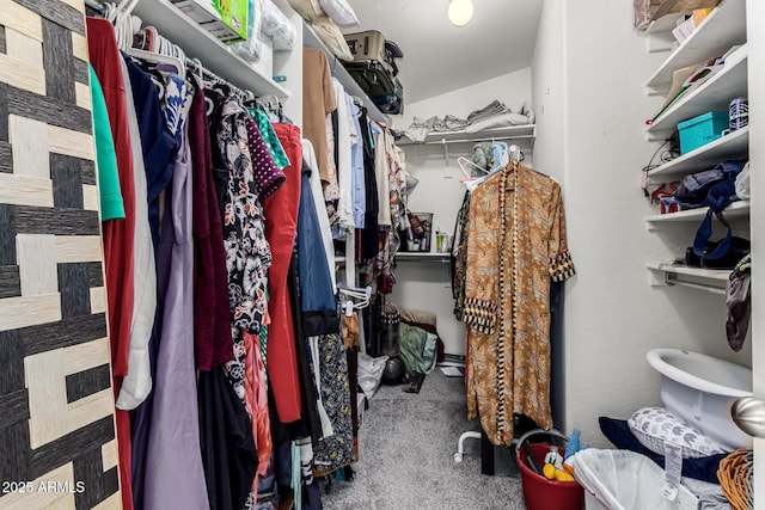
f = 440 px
Guess how far the white pillow near (671, 431) is from the lens. I need it in centimetres. Reply in plain English. Answer: I'd say 148 centimeters.
Guess how far the clothing tag near (672, 469) is from the lens. I need it in centimetres. Reply in plain English. Answer: I'd say 129 centimeters.
Guess how far the black pouch is from the lens. I need it in centimetres. Reply in plain English. Answer: I'd say 139 centimeters.
Guess how far the spot at pixel (276, 379) is from the lens. I need it in centimetres. Reply in plain English. Answer: I'd say 133 centimeters.
Guess how far the spot at pixel (674, 320) is from the lens. I need it in centimetres. Reply in plain English. Answer: I'd say 182 centimeters.
Guess how far the spot at pixel (81, 204) is from the lens. I need it in centimetres. Reply in plain English. Answer: I'd say 77 centimeters.
